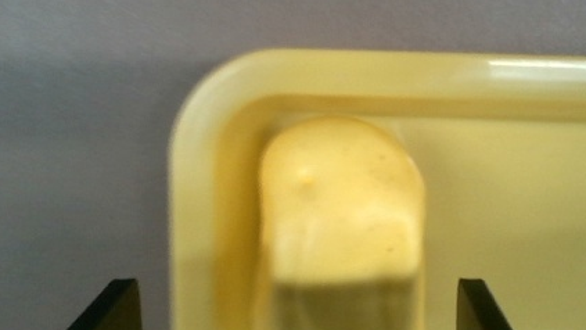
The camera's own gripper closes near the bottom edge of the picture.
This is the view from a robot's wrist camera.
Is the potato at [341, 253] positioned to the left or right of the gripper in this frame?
right
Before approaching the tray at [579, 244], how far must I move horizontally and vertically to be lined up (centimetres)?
10.2 cm to the right / 0.9 cm up
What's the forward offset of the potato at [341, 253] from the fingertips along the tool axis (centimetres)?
1.0 cm
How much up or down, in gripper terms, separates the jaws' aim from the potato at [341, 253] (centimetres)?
1.6 cm up
